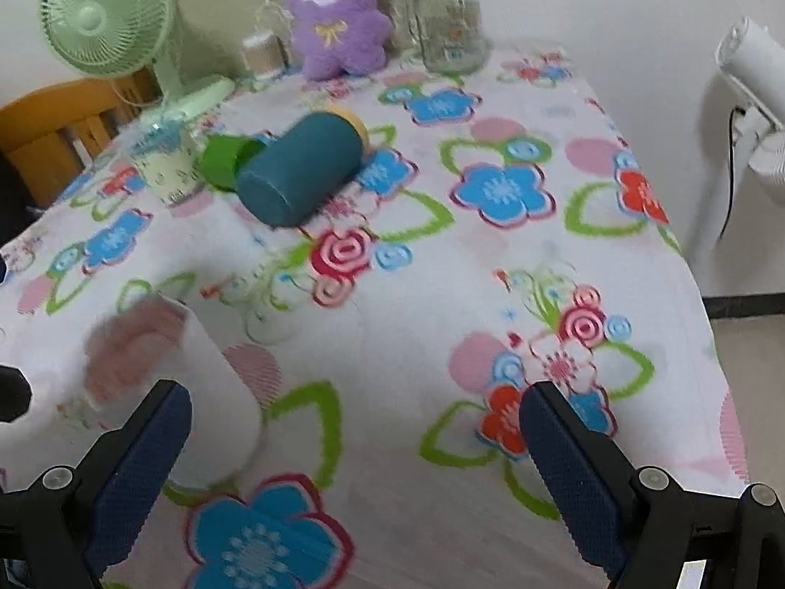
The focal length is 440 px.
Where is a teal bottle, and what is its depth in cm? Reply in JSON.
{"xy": [297, 172], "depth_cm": 32.3}
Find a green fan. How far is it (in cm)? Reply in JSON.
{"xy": [107, 7], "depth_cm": 43.5}
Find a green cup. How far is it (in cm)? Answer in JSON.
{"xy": [225, 161], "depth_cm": 37.2}
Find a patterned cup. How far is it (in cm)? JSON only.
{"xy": [164, 164], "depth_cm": 38.4}
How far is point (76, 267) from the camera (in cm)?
38.3
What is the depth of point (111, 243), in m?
0.399
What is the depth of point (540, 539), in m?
0.148
